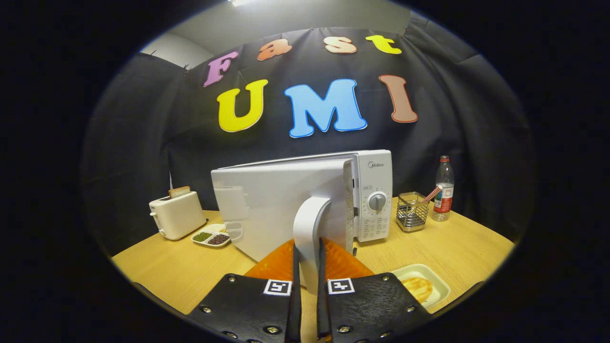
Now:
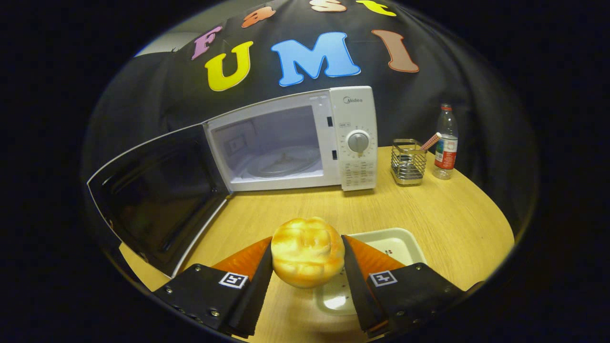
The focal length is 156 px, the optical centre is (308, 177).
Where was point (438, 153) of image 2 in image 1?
[437, 200]
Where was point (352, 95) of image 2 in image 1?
[375, 160]
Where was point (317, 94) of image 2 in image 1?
[343, 157]
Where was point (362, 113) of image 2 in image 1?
[383, 176]
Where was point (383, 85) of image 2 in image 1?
[386, 137]
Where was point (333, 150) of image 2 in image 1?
[355, 208]
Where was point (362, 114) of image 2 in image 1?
[382, 177]
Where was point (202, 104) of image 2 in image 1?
[210, 140]
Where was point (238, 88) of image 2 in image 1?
[248, 132]
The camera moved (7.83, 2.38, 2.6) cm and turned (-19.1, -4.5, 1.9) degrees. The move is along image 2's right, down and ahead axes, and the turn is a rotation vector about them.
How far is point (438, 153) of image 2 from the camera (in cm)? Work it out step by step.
In image 1: (437, 200)
Lens distortion: too large to triangulate
Depth ≈ 29.0 cm
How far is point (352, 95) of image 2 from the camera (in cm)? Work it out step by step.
In image 1: (375, 160)
Lens distortion: too large to triangulate
Depth ≈ 22.0 cm
